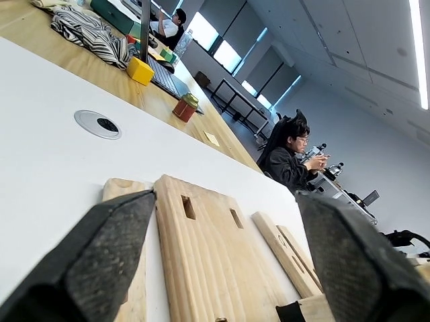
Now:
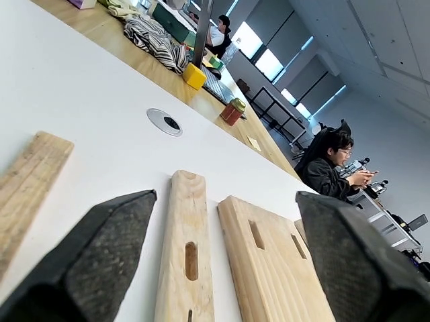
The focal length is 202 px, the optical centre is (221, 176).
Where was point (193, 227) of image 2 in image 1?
hidden
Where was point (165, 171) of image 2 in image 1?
[96, 181]
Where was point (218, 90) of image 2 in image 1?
[171, 85]
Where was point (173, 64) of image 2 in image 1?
[113, 58]
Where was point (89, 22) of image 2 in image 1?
[7, 17]
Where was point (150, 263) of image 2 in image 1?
hidden
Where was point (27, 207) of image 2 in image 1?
out of view
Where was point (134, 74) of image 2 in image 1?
[58, 72]
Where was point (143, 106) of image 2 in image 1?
[69, 108]
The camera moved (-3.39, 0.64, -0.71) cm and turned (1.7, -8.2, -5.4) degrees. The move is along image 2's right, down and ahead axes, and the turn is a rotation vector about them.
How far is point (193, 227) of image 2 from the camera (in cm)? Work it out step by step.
Match in image 1: hidden, so can't triangulate
Depth ≈ 17.6 cm
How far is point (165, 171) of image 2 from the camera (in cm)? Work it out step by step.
Match in image 1: (96, 181)
Lens distortion: small
Corrected for the turn = (96, 181) rotated by (-1.7, 8.2, 5.4) degrees = (133, 177)
Disparity in x = 133 - 165 = -32 px
Pixels from centre = 133 - 221 = -88 px
Depth = (focal length * move right - pixels from centre * move ahead) / disparity = (202 * (-3.39) - (-88) * (-0.71)) / (-32) = (-684.78 - 62.48) / (-32) = -747.26 / (-32) = 23.4 cm
